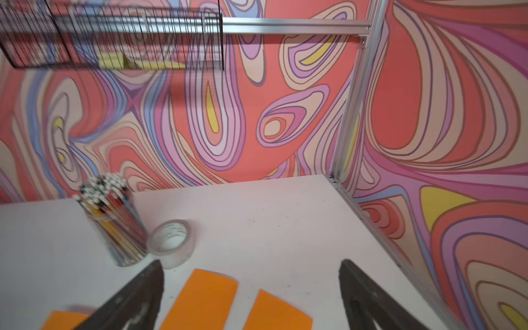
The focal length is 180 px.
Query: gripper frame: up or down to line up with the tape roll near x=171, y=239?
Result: Down
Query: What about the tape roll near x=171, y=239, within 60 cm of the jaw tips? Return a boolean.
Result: True
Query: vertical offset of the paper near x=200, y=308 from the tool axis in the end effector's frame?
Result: Down 29.7 cm
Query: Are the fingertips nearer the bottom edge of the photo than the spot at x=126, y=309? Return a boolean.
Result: False
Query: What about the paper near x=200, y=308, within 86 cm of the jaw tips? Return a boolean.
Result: True
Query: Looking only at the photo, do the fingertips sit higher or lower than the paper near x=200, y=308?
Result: Higher
